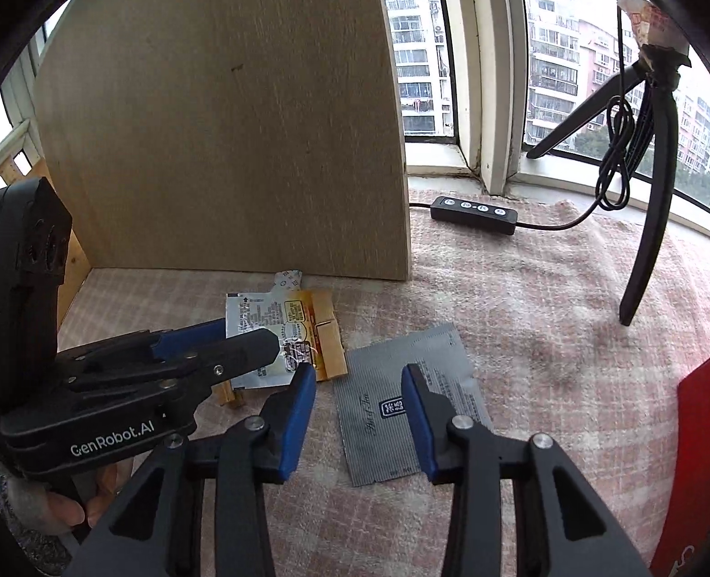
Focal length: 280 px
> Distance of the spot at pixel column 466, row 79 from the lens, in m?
It's 0.166 m away.
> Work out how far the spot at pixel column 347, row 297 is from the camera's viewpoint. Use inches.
Estimated at 7.2 in.
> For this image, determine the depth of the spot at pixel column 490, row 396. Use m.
It's about 0.126 m away.
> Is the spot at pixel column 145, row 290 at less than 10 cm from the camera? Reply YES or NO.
NO
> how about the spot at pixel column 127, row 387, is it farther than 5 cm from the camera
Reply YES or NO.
YES
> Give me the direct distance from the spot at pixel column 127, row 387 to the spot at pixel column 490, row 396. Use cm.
My estimate is 16.1 cm.
